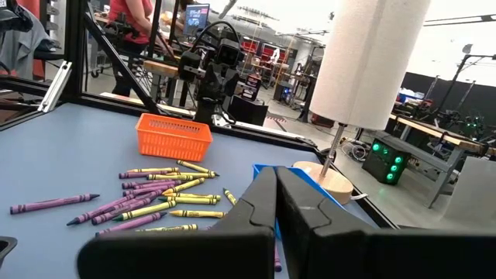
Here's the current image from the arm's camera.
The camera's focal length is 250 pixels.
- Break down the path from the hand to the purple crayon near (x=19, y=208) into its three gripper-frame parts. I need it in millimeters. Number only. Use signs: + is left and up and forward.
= (269, -120, 143)
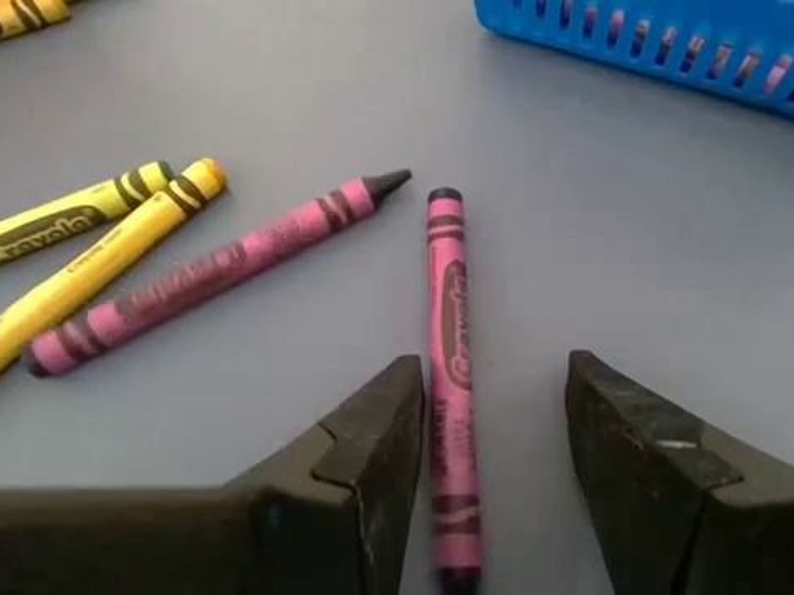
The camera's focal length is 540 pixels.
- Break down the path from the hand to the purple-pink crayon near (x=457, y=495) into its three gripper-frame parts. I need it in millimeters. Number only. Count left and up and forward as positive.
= (8, -11, -19)
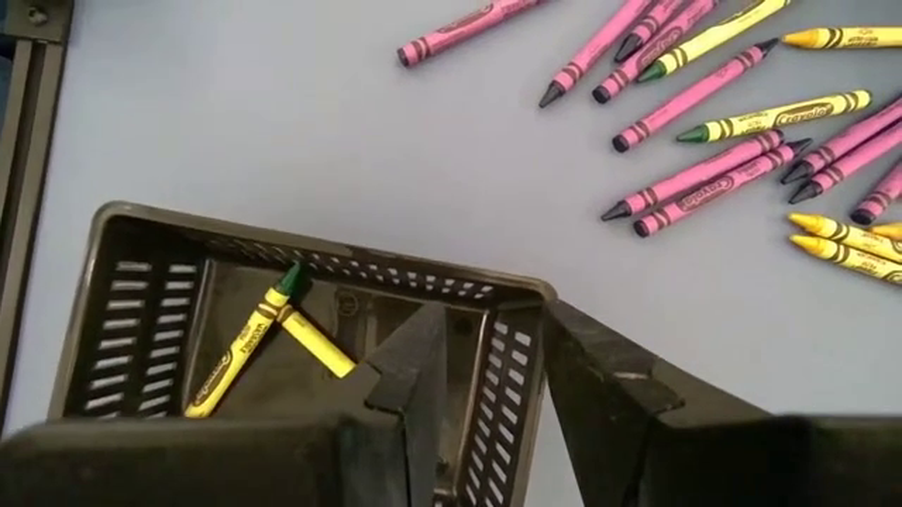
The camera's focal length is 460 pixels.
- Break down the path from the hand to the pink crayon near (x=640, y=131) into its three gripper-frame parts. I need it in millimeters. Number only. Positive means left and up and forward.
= (-75, 34, 115)
